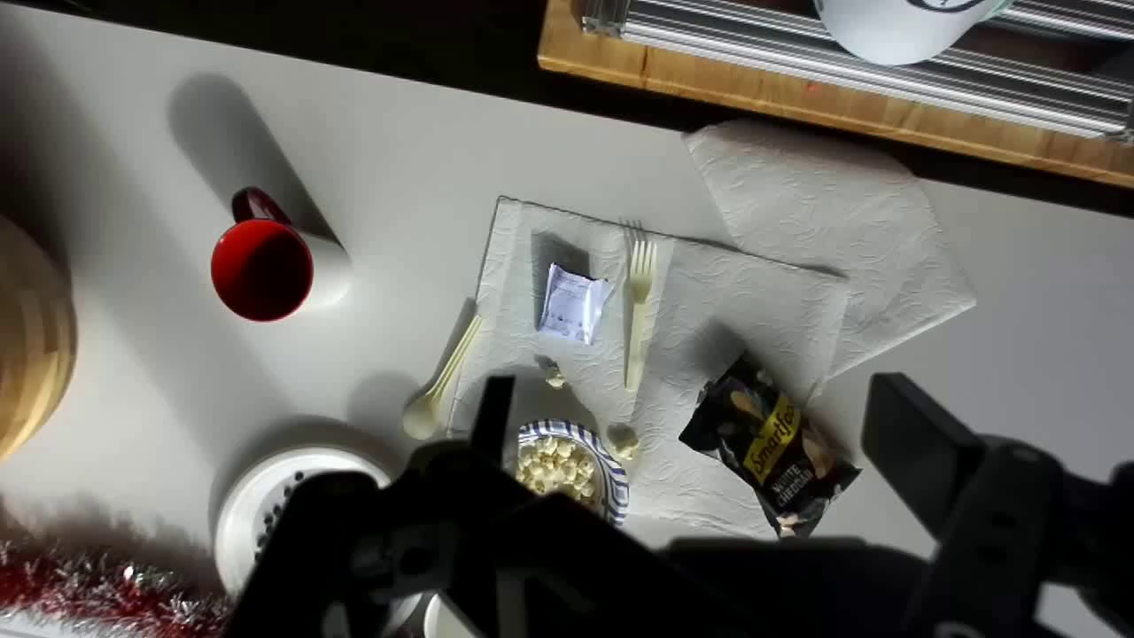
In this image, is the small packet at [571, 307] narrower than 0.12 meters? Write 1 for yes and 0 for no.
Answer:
1
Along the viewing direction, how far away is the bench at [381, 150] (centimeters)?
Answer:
66.0 centimeters.
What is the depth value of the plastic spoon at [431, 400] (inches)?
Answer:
26.3 inches.
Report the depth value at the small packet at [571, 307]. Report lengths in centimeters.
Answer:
64.5 centimeters.
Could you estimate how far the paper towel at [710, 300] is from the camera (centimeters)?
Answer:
65.1 centimeters.
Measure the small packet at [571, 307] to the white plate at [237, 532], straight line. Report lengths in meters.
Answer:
0.415 meters.
